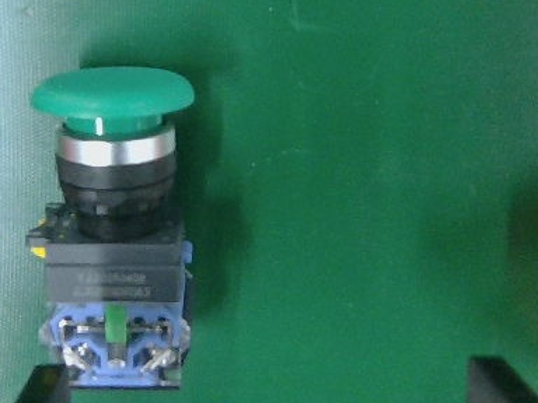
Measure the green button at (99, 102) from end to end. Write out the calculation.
Actual span ≈ 3.8 cm
Endpoints: (32, 102), (192, 102)
Apparent span = 192 - 32 = 160 px
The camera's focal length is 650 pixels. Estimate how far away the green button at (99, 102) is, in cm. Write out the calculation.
Distance = focal length * actual span / apparent span = 650 * 3.8 / 160 = 15.4 cm
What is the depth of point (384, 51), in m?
0.168
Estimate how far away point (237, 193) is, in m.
0.177
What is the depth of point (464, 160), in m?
0.174
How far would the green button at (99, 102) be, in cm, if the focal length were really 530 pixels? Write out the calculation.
Distance = focal length * actual span / apparent span = 530 * 3.8 / 160 = 12.6 cm
